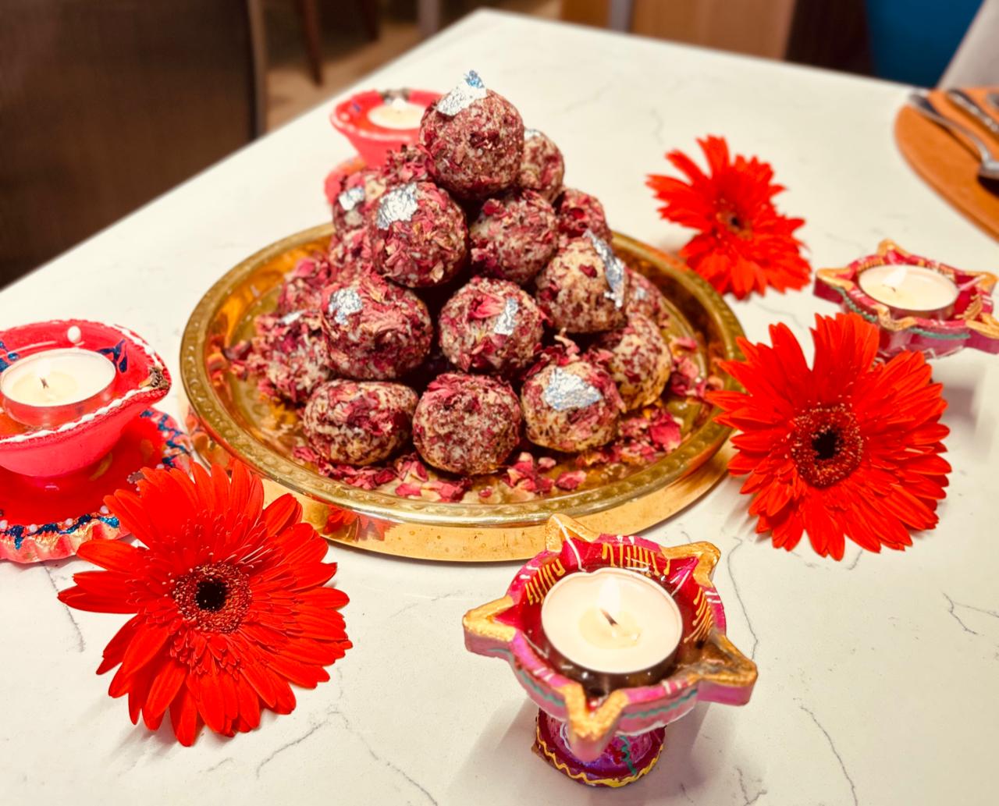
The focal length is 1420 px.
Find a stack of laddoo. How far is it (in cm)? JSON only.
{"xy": [464, 303], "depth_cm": 49.1}
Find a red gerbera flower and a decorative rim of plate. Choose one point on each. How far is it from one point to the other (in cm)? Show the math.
Red gerbera flower: pixel (213, 600), depth ≈ 43.0 cm
Decorative rim of plate: pixel (420, 507), depth ≈ 46.5 cm
Offset across the image ≈ 6.6 cm
Depth offset = 46.5 - 43.0 = 3.5 cm
Straight-line distance = √(offset across the image² + depth offset²) = √(6.6² + 3.5²) = 7.5 cm
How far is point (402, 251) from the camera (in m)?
0.483
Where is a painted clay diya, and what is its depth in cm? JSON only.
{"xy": [623, 711], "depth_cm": 36.4}
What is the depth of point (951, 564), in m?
0.488
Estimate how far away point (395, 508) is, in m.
0.464
